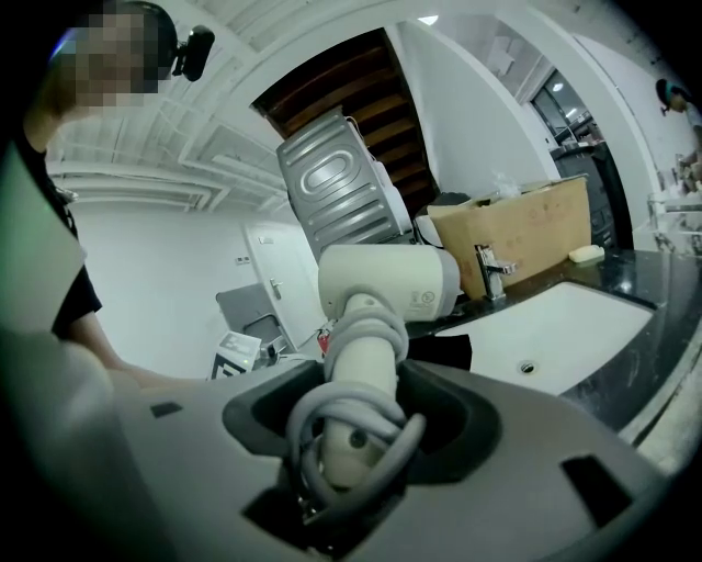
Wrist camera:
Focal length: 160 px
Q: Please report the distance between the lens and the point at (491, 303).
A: 1.3 ft.
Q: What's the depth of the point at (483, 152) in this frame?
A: 2.7 ft.
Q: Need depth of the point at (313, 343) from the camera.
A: 8.0 ft.
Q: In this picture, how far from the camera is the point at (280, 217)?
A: 9.6 ft.
